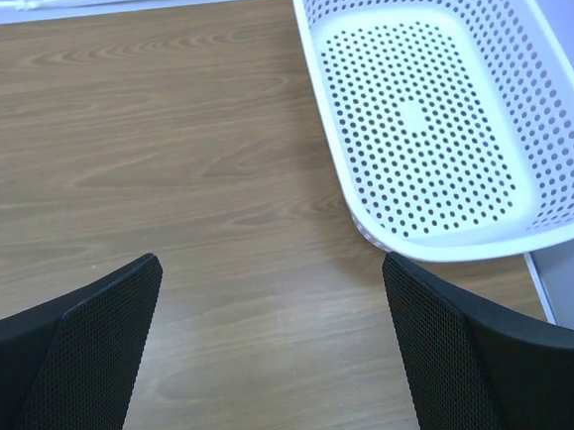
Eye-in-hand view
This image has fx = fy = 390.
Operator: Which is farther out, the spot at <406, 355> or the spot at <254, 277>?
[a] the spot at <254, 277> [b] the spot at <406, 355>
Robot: [a]
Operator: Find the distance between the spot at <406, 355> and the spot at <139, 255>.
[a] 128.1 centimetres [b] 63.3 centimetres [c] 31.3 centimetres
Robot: [c]
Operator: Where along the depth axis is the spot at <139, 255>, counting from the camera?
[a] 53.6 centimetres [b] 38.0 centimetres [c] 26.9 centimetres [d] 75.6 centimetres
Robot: [b]
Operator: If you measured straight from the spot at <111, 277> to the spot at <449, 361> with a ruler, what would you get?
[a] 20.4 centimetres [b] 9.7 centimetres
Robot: [b]
